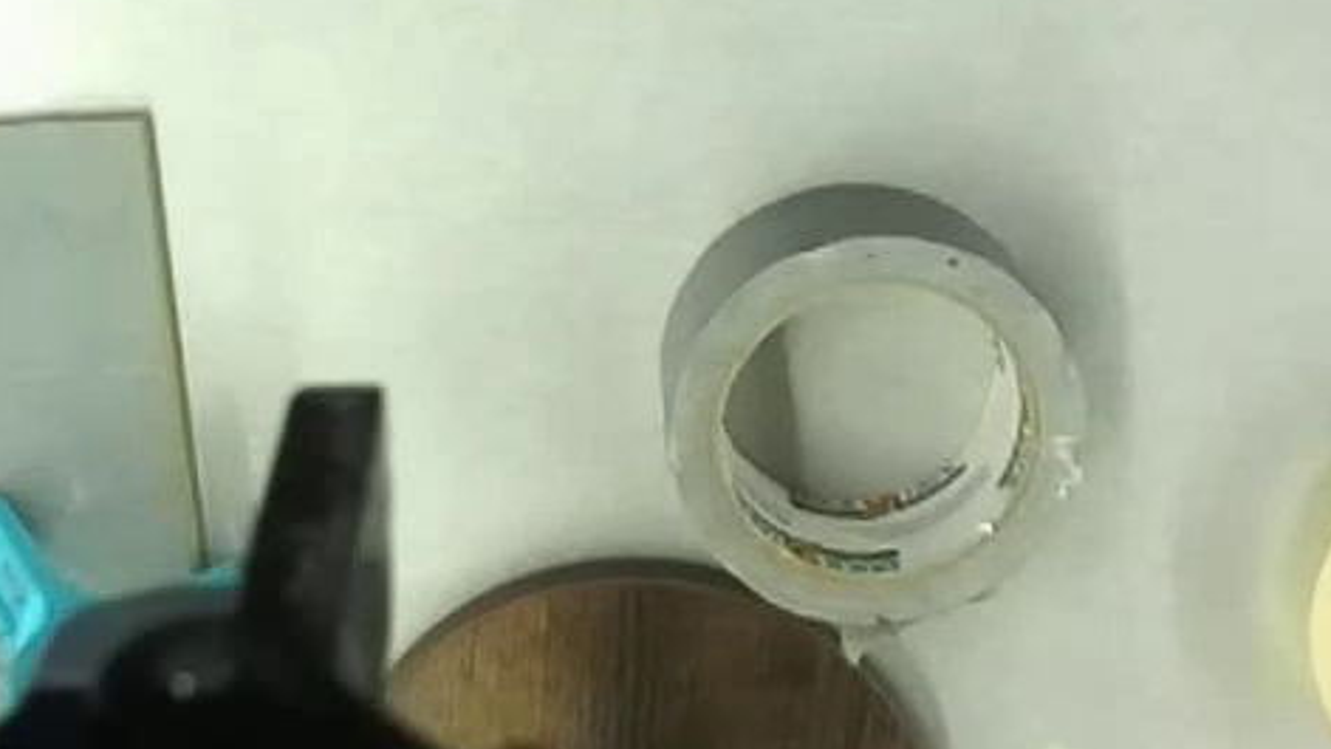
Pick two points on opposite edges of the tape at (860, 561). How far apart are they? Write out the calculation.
Real span ≈ 10.2 cm
Edge pixels: (673, 470), (1064, 340)
Apparent span = √((1064 − 673)² + (470 − 340)²) = 412 px
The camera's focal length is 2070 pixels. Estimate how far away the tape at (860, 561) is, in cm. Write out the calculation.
Distance from the camera = focal length × real span ÷ apparent span = 2070 × 10.2 ÷ 412 = 51.2 cm
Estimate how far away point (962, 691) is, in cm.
58.4
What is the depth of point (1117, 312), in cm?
55.7
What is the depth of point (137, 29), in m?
0.549
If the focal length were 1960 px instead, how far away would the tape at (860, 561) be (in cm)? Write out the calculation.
Distance from the camera = focal length × real span ÷ apparent span = 1960 × 10.2 ÷ 412 = 48.5 cm
